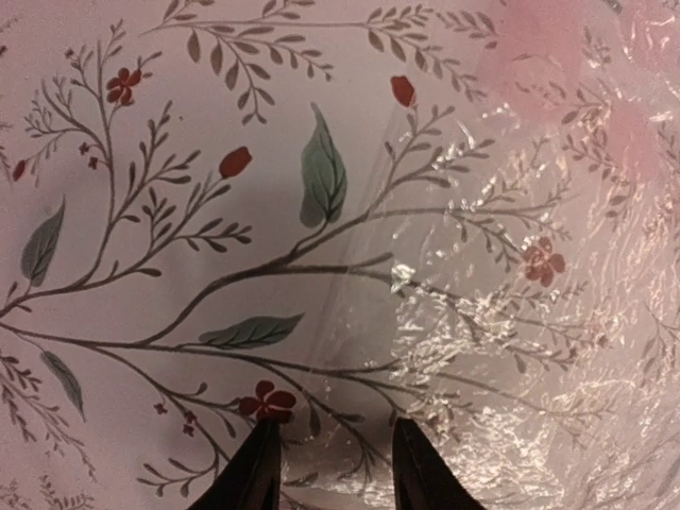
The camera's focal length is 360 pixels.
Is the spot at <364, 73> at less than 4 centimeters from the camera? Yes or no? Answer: No.
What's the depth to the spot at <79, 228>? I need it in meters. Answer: About 0.094 meters.
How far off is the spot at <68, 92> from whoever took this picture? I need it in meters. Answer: About 0.092 meters.
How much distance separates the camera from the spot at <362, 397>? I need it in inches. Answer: About 3.8 inches.
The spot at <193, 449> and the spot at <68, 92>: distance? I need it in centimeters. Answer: About 12.6 centimeters.
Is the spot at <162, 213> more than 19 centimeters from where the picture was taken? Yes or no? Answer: No.
